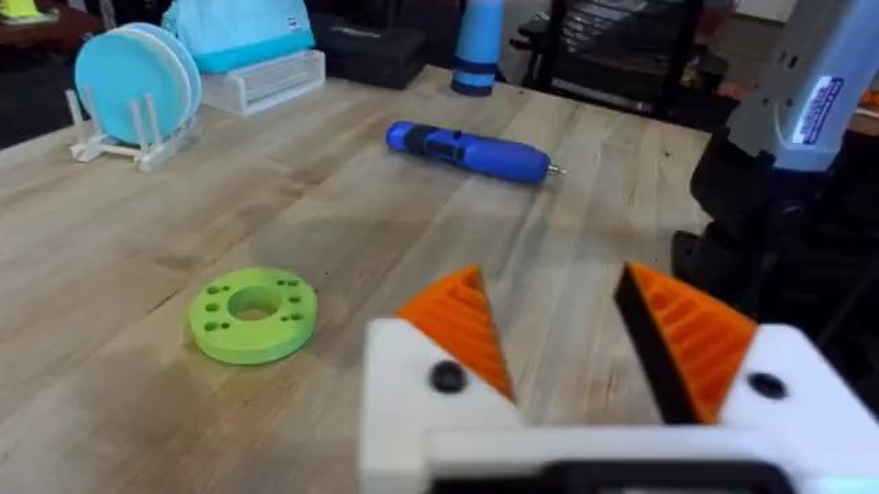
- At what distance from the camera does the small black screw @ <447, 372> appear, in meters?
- 0.113 m from the camera.
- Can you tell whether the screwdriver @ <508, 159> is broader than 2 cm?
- yep
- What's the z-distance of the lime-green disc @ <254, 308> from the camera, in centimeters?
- The camera is 39.3 cm from the lime-green disc @ <254, 308>.
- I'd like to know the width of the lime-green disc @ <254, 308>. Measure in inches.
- 3.5 in, roughly.
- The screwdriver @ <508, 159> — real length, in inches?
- Estimated 9.3 in.
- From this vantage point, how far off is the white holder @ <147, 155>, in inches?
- I'd estimate 21.3 in.
